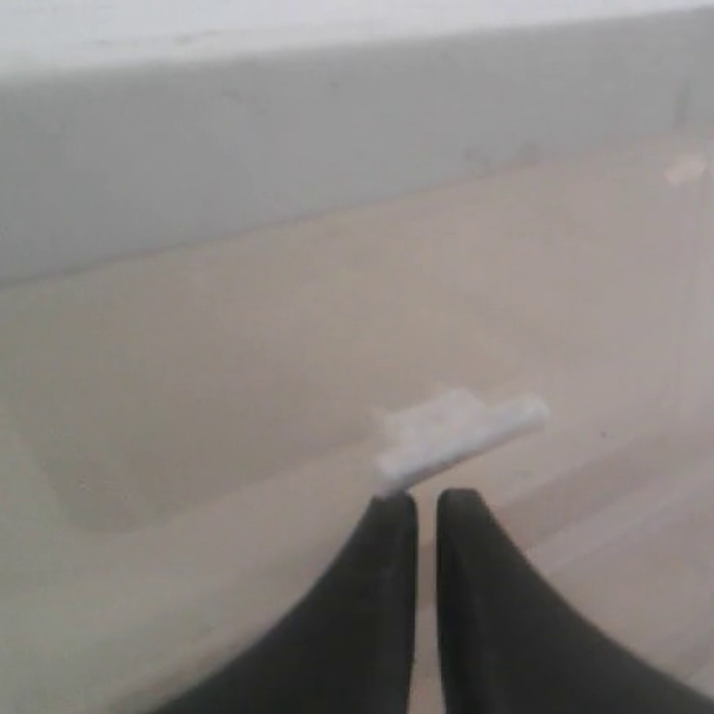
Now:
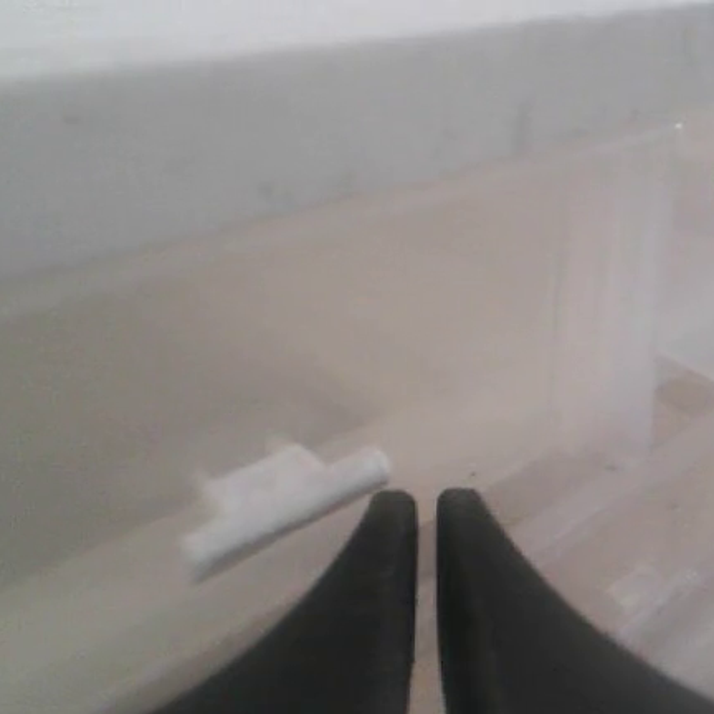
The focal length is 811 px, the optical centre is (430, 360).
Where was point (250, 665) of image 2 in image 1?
on the gripper
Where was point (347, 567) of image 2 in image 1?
on the gripper
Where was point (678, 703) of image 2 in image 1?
on the gripper
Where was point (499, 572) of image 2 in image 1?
on the gripper
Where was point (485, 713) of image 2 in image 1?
on the gripper
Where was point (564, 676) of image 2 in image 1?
on the gripper
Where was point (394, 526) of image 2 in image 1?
on the gripper
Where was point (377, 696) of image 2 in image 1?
on the gripper
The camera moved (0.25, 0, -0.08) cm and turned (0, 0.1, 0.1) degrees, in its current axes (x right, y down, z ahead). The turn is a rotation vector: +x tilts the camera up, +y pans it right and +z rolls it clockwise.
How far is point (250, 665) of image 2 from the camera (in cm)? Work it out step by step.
In image 1: it moves with the camera, so can't triangulate
Estimated depth ≈ 7.2 cm
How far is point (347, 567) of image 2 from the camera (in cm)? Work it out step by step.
In image 1: it moves with the camera, so can't triangulate
Estimated depth ≈ 9.2 cm
